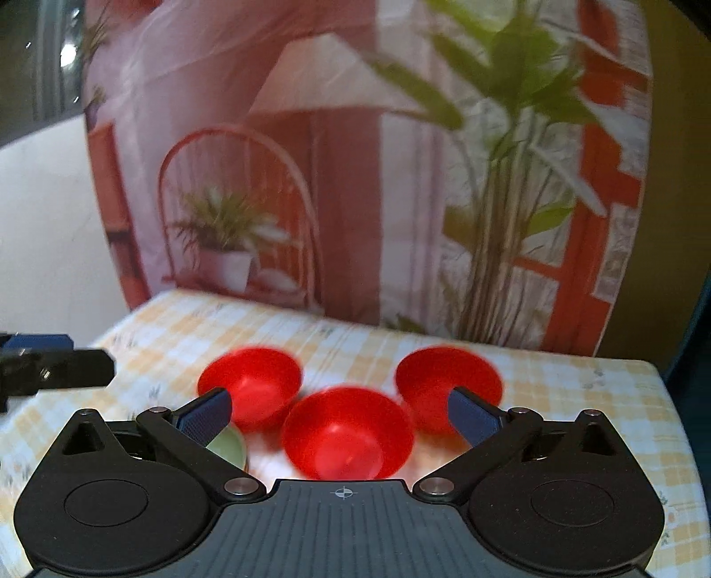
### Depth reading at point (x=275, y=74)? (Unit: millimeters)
Around 424 mm.

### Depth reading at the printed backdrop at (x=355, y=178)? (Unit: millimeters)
Around 479 mm.

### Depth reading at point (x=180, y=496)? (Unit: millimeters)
Around 49 mm.

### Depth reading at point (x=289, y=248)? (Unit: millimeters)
Around 595 mm.

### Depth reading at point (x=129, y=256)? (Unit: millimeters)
Around 816 mm.

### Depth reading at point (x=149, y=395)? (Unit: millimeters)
Around 389 mm.

